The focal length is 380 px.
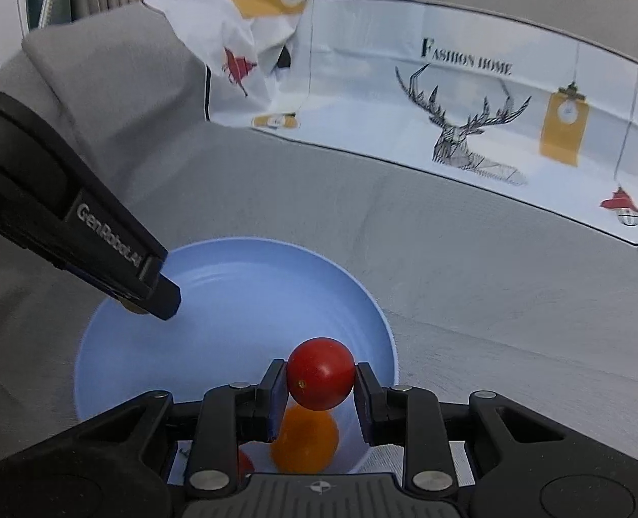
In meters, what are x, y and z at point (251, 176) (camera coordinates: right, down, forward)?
(-0.070, -0.086, 0.385)

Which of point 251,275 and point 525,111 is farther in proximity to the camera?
point 525,111

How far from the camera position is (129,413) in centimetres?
7.7

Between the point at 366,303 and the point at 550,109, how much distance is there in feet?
1.33

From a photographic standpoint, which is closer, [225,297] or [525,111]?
[225,297]

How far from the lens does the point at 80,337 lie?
23.2 centimetres

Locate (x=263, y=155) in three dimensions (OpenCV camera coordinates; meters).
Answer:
(-0.063, -0.118, 0.415)

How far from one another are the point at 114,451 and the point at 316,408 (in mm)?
83

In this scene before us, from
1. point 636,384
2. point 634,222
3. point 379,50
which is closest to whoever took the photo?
point 636,384

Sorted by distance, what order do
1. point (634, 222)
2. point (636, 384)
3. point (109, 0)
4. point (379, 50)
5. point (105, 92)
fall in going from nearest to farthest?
point (636, 384) → point (105, 92) → point (634, 222) → point (379, 50) → point (109, 0)

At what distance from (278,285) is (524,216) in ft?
0.87

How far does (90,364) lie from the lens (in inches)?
7.72

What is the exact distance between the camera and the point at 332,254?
0.31 m

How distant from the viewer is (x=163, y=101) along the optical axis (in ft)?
1.15

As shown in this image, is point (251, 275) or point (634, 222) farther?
point (634, 222)

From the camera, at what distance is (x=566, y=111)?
403mm

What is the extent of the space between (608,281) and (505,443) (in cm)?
33.0

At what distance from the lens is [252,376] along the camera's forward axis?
0.22m

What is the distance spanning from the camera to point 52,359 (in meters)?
0.22

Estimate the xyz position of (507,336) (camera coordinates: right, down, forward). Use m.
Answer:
(0.137, 0.055, 0.248)

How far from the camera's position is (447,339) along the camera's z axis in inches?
9.76

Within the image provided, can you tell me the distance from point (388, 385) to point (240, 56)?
451 mm

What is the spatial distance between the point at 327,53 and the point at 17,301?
1.627 feet
